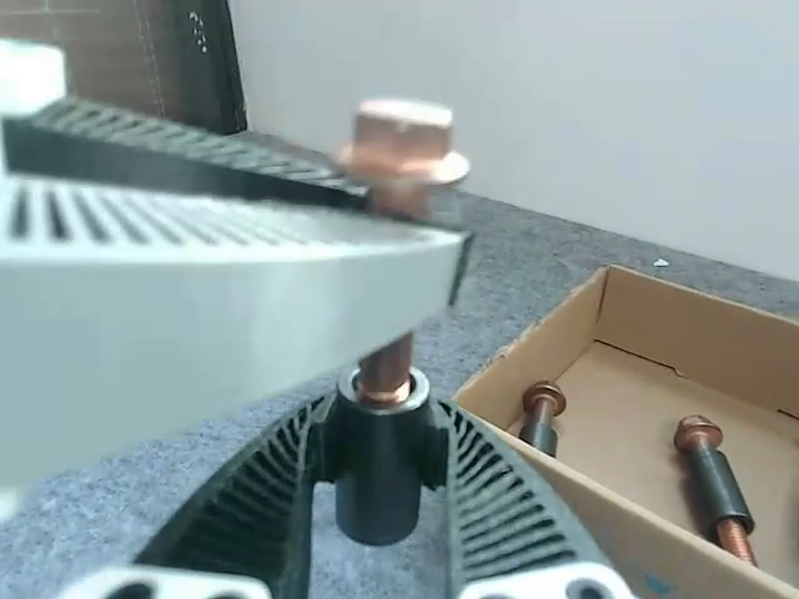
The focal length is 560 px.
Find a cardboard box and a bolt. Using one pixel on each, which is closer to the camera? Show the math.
Cardboard box: at (644, 352), depth: about 32.5 cm
Bolt: at (697, 437), depth: about 25.9 cm
Comparison: 25.9 < 32.5
Answer: bolt
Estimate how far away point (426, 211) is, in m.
0.096
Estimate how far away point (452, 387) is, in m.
0.314
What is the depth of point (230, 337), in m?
0.062
